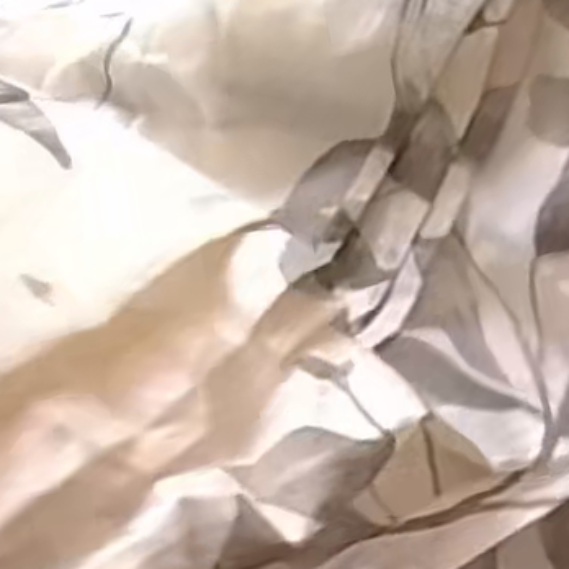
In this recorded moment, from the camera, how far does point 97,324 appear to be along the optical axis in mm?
375

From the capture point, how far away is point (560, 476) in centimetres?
42.2

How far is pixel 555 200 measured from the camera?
0.461 meters

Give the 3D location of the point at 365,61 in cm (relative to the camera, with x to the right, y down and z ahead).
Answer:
(3.7, -10.2, 49.1)

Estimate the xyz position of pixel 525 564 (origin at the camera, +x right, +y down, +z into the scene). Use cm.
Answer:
(10.5, 12.0, 49.8)

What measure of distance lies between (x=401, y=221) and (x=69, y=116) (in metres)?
0.157

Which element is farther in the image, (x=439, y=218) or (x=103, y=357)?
(x=439, y=218)

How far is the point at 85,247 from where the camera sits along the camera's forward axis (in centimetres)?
39.6

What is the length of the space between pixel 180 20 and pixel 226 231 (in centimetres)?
15.6

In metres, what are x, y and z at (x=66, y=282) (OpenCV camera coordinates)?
(-0.075, -0.001, 0.381)

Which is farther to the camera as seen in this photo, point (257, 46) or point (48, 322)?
point (257, 46)

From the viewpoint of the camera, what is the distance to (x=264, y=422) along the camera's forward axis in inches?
15.31

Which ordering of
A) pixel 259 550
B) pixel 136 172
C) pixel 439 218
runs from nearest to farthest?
pixel 259 550
pixel 136 172
pixel 439 218

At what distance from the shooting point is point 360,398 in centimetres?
39.0

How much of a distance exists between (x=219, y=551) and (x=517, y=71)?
0.825 feet

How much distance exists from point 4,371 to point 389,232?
21.4 centimetres

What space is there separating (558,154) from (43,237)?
219 mm

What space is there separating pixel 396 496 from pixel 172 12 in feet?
0.868

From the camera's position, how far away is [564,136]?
463 millimetres

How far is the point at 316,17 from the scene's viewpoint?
0.495 m

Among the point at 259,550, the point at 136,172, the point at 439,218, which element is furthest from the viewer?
the point at 439,218

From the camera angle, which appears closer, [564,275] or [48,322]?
[48,322]

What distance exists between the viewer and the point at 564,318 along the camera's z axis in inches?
18.44
